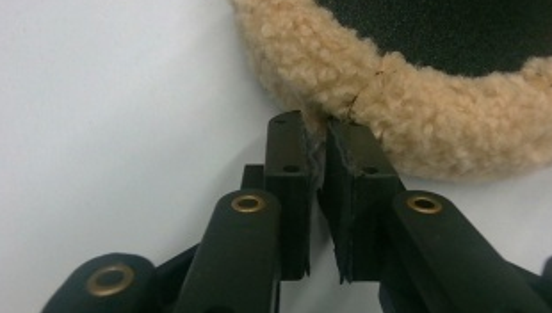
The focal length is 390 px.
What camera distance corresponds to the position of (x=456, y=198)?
103mm

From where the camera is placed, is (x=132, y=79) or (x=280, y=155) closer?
(x=280, y=155)

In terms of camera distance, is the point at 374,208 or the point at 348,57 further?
the point at 348,57

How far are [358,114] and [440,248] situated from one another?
45 millimetres

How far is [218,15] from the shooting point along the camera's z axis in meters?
0.138

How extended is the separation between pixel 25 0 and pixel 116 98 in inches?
2.24

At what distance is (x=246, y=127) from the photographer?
0.392 ft

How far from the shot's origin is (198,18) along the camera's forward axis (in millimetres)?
138

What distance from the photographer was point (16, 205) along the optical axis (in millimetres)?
110

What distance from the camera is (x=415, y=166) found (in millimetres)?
99

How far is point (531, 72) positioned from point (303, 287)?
8.1cm

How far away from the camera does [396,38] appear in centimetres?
10.2

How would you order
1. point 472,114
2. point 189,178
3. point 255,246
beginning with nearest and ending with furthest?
point 255,246 < point 472,114 < point 189,178

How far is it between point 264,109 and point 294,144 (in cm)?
3.8

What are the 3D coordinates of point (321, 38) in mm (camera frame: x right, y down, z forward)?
(12, -30, 99)

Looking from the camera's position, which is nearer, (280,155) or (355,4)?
(280,155)

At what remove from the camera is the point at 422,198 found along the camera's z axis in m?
0.073

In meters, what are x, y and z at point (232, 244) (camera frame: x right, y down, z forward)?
(-0.007, 0.014, 0.063)

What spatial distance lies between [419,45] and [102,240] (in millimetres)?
100

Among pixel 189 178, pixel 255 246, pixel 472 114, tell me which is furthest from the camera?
pixel 189 178

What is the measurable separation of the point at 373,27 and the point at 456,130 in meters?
0.035

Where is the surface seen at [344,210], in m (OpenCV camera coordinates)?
(0.014, 0.011, 0.080)

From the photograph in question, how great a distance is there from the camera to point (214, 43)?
13.3 centimetres
